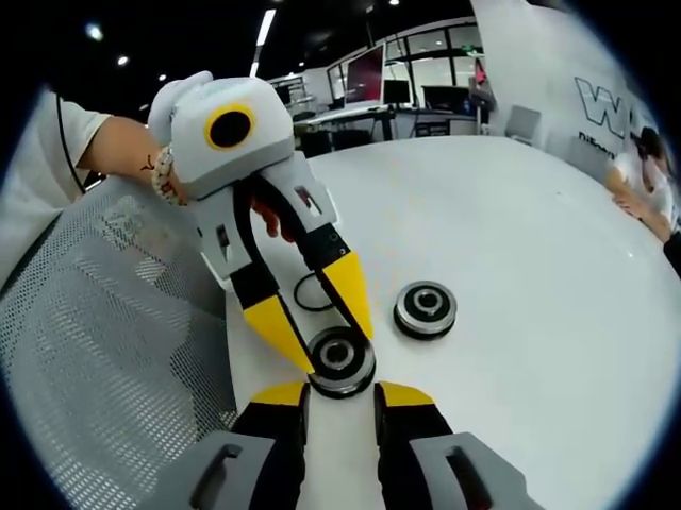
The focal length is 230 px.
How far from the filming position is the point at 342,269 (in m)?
0.122

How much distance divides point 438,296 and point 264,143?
14.3cm

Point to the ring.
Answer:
[344, 389]

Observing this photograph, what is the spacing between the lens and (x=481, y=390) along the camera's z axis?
0.343 feet

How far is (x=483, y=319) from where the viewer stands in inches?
5.53

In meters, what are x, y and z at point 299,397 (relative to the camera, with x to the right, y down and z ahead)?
(-0.019, 0.057, 0.088)

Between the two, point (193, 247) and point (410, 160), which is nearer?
point (193, 247)

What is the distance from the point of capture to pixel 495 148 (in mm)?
525

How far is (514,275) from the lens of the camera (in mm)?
163

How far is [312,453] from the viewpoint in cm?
9.5

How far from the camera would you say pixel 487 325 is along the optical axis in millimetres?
136

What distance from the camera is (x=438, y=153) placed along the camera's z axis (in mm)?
459

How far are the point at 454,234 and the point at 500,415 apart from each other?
0.182 meters

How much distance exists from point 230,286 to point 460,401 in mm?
151

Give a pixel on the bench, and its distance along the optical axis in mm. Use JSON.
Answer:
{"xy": [512, 235], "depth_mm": 203}

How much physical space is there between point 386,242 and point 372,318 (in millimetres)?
92

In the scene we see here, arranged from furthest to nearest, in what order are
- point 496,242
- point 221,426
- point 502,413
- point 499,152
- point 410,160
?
point 499,152
point 410,160
point 496,242
point 221,426
point 502,413

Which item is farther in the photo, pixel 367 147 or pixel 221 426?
pixel 367 147

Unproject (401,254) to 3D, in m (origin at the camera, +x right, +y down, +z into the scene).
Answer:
(0.055, -0.016, 0.205)
